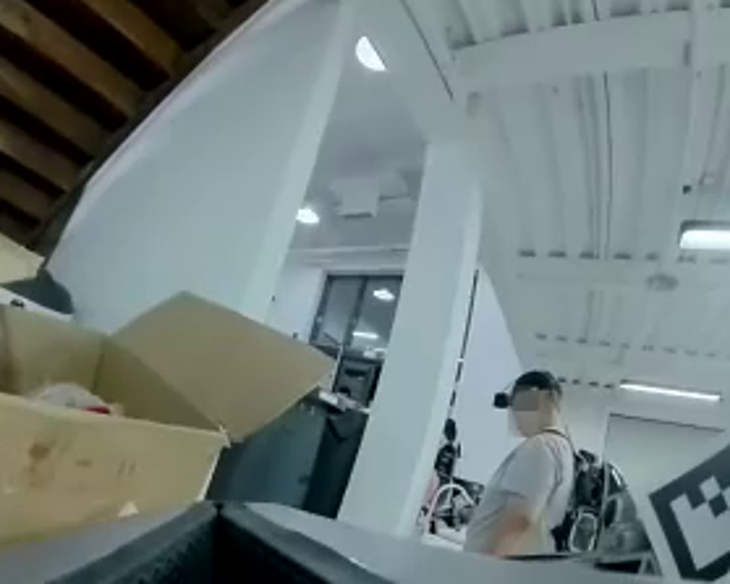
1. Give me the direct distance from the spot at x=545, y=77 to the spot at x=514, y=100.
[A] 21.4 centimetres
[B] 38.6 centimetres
B
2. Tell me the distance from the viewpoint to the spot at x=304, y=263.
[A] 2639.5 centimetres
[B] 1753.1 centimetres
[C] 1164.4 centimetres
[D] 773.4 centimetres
D
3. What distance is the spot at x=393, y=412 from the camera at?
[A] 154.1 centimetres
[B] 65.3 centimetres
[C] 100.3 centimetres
A
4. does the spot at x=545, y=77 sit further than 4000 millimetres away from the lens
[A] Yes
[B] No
B
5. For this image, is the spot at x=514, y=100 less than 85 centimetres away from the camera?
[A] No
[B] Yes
A
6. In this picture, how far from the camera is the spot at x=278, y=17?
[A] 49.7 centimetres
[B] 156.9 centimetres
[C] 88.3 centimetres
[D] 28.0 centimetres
B
